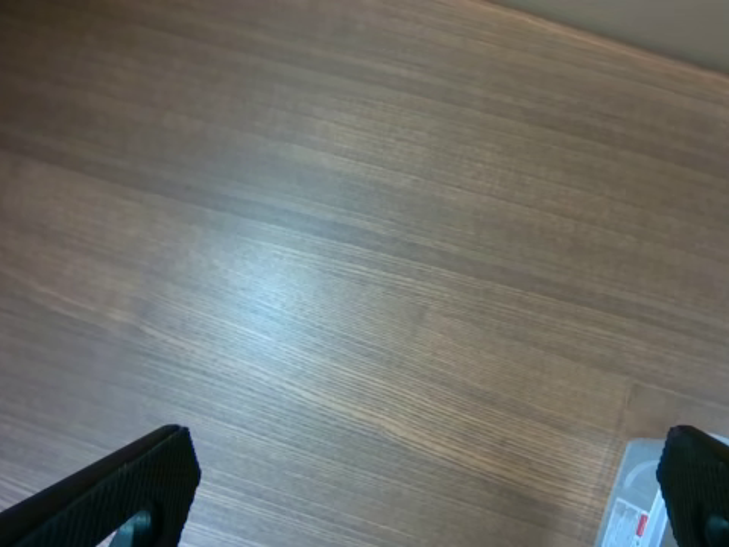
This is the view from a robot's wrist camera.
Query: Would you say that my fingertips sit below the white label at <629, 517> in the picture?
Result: no
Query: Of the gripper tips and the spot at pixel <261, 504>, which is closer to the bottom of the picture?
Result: the spot at pixel <261, 504>
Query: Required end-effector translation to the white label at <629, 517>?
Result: right by 139 mm; down by 231 mm; forward by 163 mm
